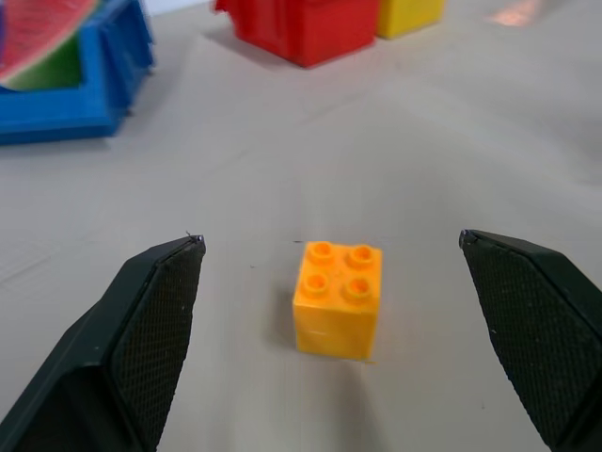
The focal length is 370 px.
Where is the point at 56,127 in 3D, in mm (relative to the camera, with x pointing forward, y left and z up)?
(258, 172, 70)

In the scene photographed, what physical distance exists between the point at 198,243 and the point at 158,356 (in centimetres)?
3.6

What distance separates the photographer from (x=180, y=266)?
0.274 feet

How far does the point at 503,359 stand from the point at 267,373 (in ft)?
0.311

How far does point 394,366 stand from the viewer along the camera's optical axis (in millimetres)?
150

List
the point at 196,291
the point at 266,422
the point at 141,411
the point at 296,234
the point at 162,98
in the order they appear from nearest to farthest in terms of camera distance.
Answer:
the point at 141,411 < the point at 196,291 < the point at 266,422 < the point at 296,234 < the point at 162,98

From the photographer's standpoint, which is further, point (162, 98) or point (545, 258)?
point (162, 98)

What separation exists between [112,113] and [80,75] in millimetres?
43

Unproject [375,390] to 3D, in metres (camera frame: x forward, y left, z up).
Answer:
(0.144, -0.029, -0.064)

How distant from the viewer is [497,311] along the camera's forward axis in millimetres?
85

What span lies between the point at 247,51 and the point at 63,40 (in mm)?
177

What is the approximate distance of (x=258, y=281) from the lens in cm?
18.1

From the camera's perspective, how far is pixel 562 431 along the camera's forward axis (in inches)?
2.51

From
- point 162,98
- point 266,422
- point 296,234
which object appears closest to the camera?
point 266,422

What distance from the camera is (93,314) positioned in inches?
2.48

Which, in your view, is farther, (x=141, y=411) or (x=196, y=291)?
(x=196, y=291)

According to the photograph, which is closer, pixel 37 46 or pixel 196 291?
pixel 196 291

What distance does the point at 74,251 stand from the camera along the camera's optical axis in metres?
0.202

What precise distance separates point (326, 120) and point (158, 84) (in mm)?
173

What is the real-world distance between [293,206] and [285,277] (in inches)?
1.99

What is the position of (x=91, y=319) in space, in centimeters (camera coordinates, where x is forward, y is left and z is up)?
(6.2, 3.5, -1.6)

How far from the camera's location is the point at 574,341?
0.200ft

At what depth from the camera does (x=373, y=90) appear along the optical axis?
1.049 feet
